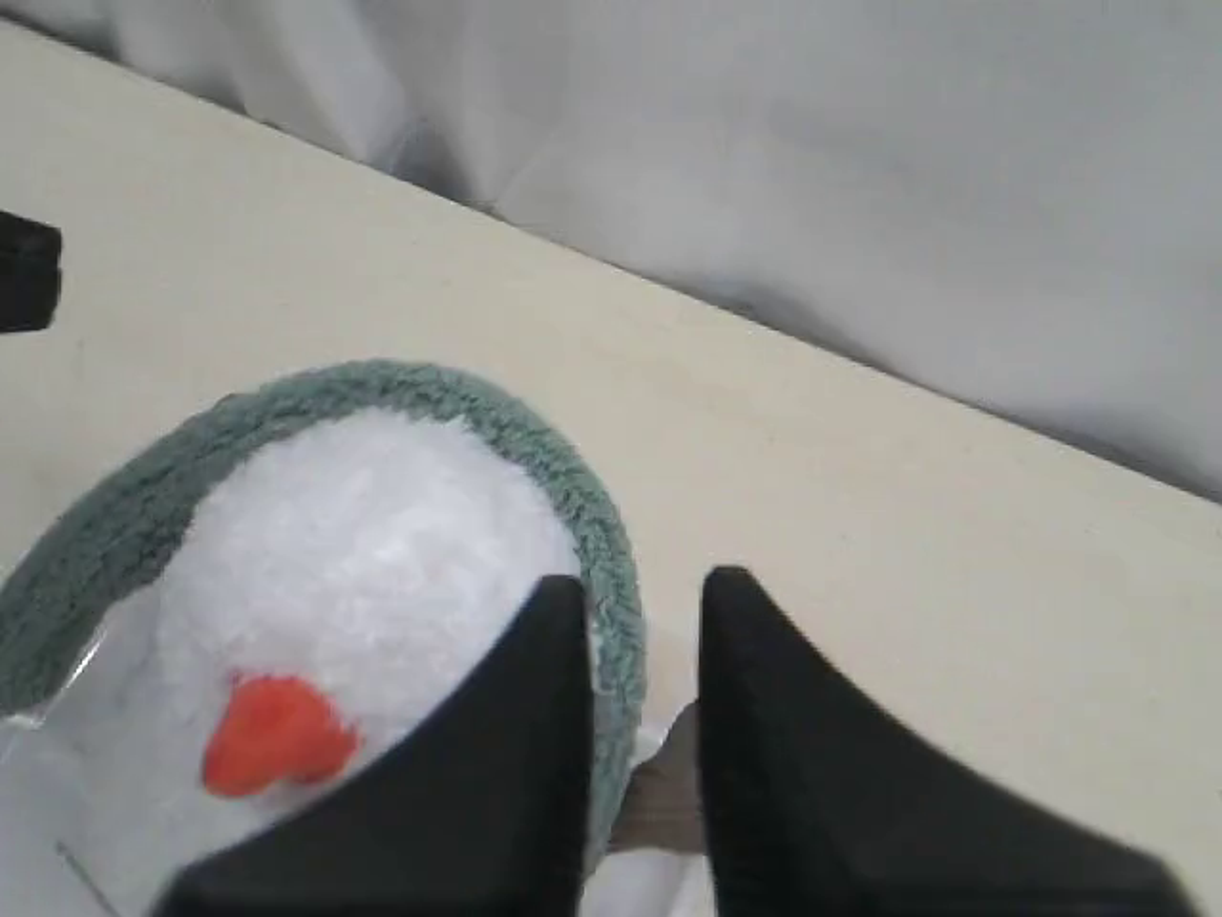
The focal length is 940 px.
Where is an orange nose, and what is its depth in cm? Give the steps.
Pixel: (281, 730)
Edge pixels: (280, 677), (280, 780)
Span in the image = 780 − 677 = 103 px
True span ≈ 2.0 cm
Distance = focal length × true span ÷ span in the image = 940 × 2.0 ÷ 103 = 18.3 cm
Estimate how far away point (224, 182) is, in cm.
48.4
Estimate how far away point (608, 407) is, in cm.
43.4
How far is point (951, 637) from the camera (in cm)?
39.4
